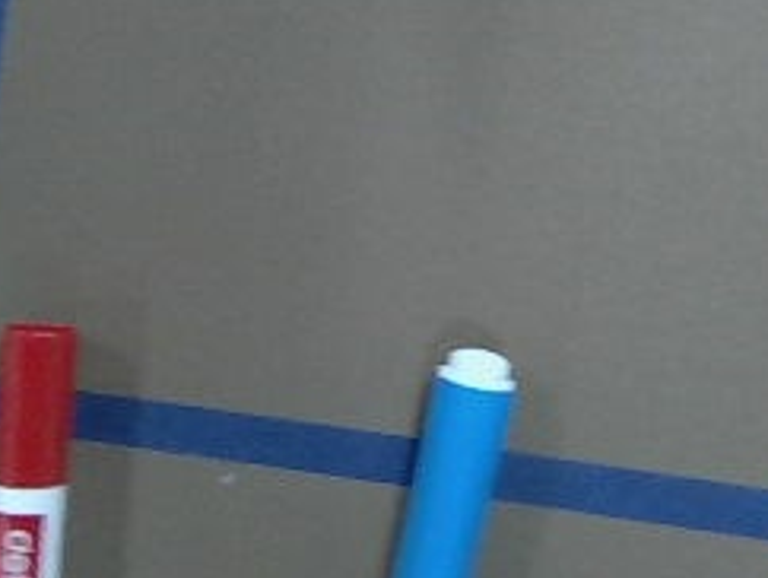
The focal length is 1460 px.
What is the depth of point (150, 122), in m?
0.303
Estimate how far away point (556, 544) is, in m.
0.295
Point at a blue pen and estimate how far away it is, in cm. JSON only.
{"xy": [471, 389], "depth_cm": 28.4}
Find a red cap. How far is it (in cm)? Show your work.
Position in the image: (33, 369)
Opposite edges: (27, 483), (40, 325)
Size in pixels = √((40 - 27)² + (483 - 325)²) = 159 px
Actual size ≈ 3.1 cm
Distance = focal length × actual size / size in pixels = 1460 × 3.1 / 159 = 28.5 cm
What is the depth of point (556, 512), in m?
0.295
